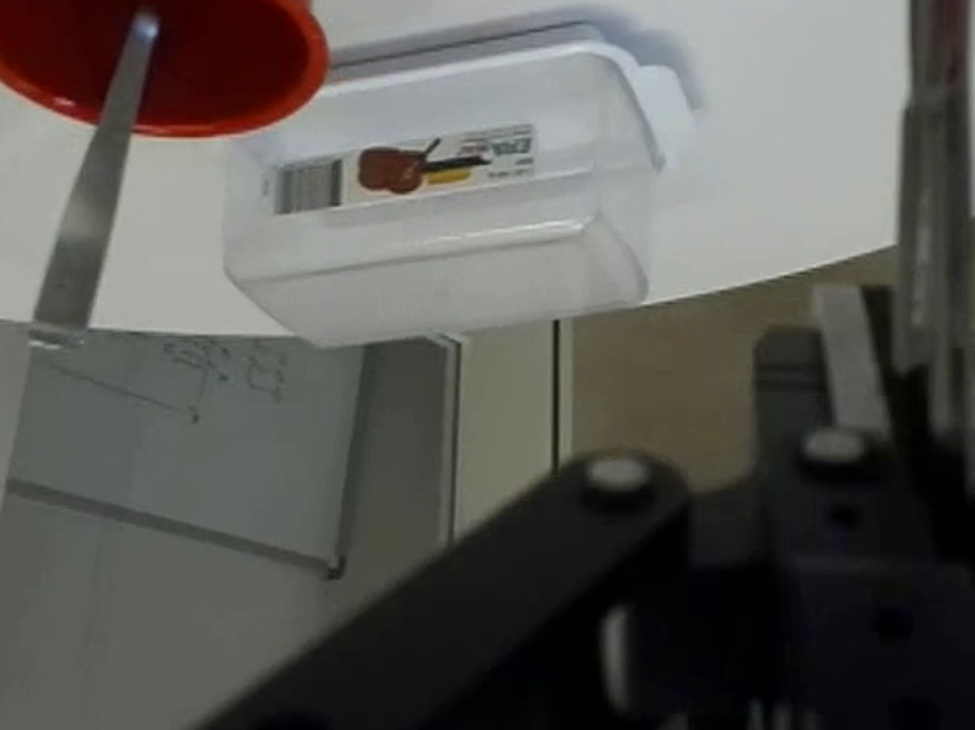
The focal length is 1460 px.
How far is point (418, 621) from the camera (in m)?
0.10
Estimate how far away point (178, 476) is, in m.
1.64
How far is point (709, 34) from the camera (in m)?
0.50
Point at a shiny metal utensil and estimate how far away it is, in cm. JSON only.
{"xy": [66, 297], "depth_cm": 40.6}
